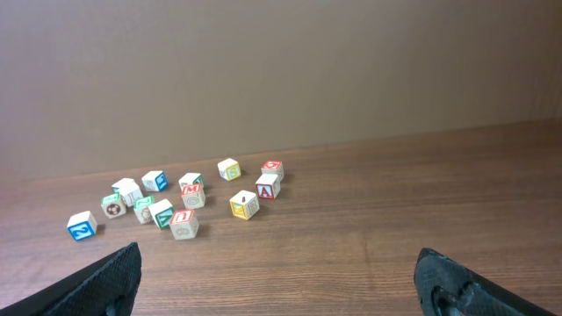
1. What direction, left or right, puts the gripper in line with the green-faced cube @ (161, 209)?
left
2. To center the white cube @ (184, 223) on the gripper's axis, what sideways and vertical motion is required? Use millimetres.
132 millimetres left, then 177 millimetres down
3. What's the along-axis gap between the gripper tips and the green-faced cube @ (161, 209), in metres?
0.287 metres
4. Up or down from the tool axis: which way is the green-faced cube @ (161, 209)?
down
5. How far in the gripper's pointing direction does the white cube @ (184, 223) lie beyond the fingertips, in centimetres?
24.9 centimetres
